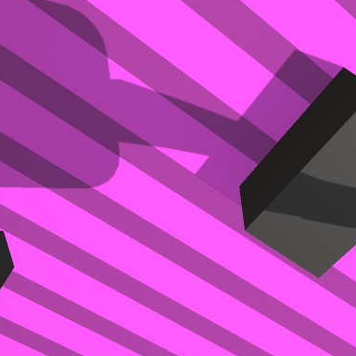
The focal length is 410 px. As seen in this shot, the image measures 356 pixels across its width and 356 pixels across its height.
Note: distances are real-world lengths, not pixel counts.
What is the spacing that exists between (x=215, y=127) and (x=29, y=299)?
9.9 cm

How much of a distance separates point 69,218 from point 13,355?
0.076 m

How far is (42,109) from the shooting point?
0.125m

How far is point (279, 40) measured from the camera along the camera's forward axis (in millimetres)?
111

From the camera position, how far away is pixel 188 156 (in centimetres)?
12.8

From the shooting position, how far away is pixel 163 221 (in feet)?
0.458

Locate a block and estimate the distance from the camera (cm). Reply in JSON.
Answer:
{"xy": [337, 174], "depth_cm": 9.9}

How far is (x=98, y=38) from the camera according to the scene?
0.378 feet

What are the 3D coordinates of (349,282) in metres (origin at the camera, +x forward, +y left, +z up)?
(0.145, -0.064, -0.039)

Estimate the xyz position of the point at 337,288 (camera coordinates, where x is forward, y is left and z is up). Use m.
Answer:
(0.147, -0.060, -0.041)

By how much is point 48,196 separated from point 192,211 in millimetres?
48

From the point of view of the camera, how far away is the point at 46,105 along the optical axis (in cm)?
12.5

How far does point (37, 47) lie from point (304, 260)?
95mm

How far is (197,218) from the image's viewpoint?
0.453ft

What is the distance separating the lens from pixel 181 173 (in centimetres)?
13.1
